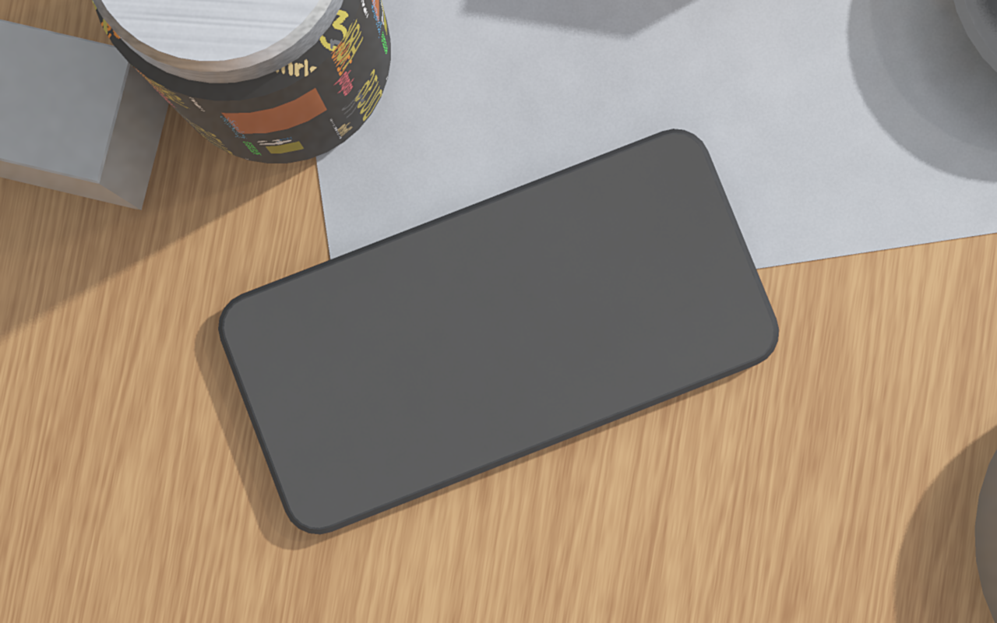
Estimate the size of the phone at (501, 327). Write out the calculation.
Actual size: about 15.1 cm
Edges: (253, 425), (741, 234)
Apparent size = sqrt((741 - 253)^2 + (425 - 234)^2) = 524 px
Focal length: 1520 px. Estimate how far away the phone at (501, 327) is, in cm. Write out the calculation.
Depth = focal length * actual size / apparent size = 1520 * 15.1 / 524 = 43.8 cm
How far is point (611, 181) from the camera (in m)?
0.441
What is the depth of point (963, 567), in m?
0.441
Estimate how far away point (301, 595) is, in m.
0.440
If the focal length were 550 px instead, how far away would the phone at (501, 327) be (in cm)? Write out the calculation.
Depth = focal length * actual size / apparent size = 550 * 15.1 / 524 = 15.8 cm
